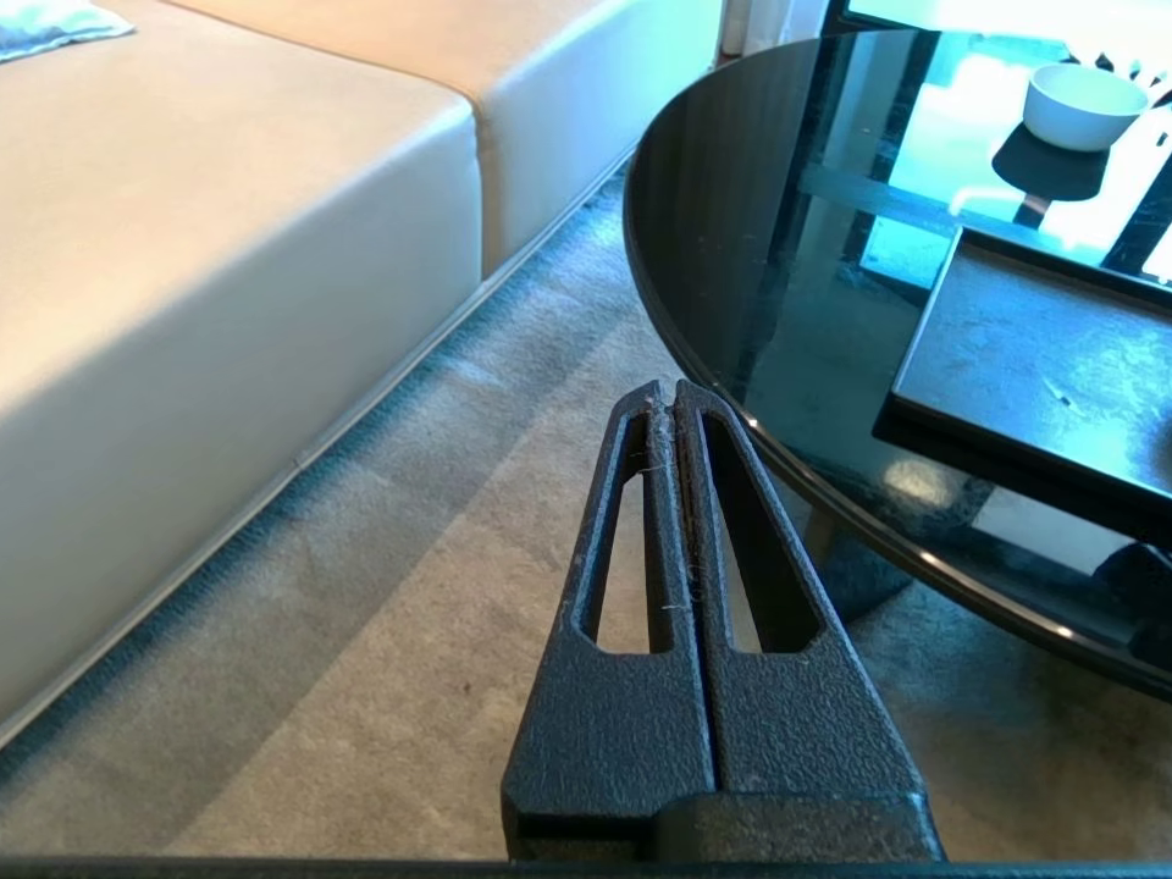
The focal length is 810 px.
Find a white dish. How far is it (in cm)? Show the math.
Pixel: (1085, 101)
Edges: (1027, 95), (1132, 121)
Size in pixels = sqrt((1132 - 1027)^2 + (121 - 95)^2) = 108 px
Real size ≈ 10.4 cm
Distance = focal length * real size / size in pixels = 810 * 10.4 / 108 = 78.0 cm
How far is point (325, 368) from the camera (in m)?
0.858
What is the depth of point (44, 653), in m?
0.670
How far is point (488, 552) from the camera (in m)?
0.983
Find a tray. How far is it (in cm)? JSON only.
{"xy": [1048, 394], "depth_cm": 55.9}
